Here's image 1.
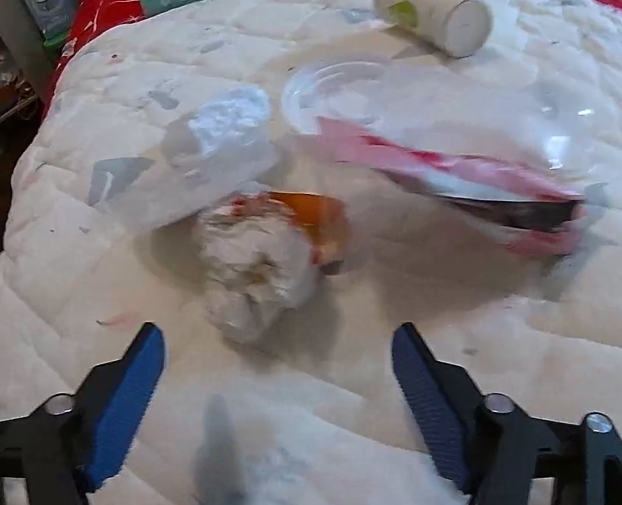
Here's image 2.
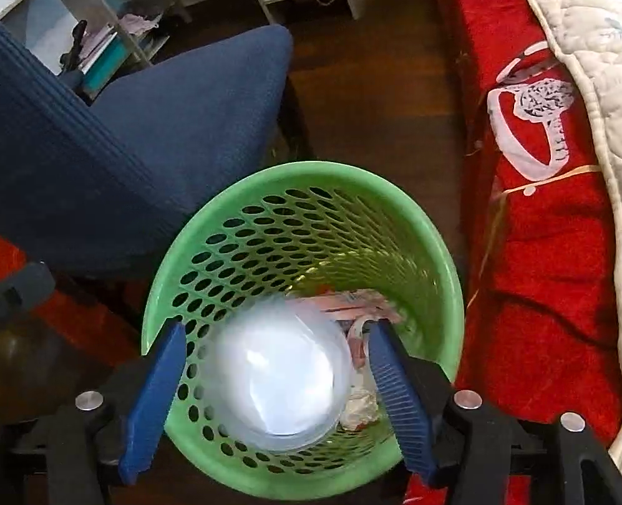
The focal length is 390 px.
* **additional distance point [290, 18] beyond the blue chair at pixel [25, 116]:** 1.241 metres
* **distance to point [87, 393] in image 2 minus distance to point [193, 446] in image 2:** -0.188 metres
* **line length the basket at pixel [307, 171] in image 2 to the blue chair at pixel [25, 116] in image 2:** 0.226 metres
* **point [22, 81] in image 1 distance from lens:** 1.121 metres
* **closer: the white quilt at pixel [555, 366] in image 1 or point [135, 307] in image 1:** the white quilt at pixel [555, 366] in image 1
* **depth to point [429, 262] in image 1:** 0.178 metres
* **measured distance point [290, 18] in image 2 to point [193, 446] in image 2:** 1.644 metres
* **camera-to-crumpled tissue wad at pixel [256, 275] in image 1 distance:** 0.136 metres
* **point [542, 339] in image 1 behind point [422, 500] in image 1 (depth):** 0.021 metres
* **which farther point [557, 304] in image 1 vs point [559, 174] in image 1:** point [559, 174] in image 1
